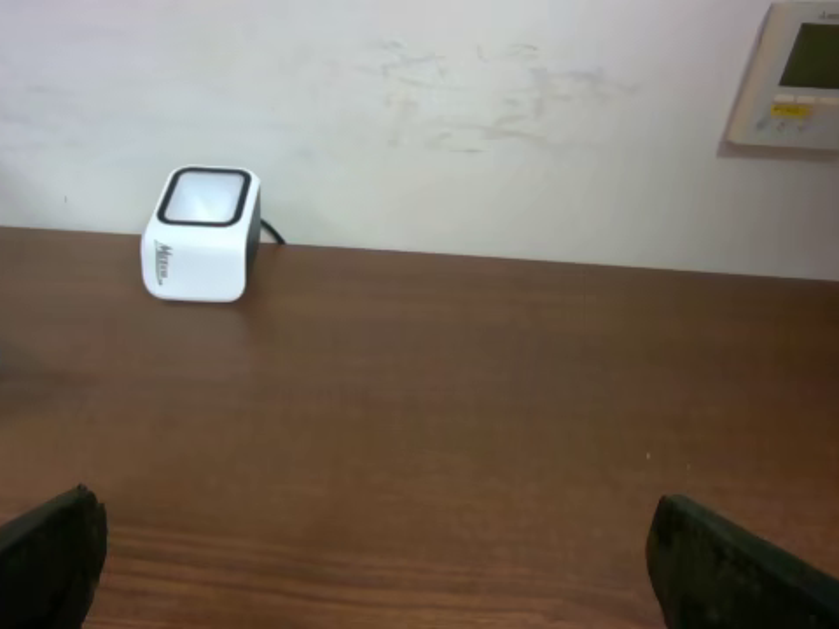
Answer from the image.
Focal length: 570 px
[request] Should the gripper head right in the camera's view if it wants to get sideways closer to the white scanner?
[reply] no
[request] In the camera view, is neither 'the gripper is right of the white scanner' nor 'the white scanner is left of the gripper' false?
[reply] yes
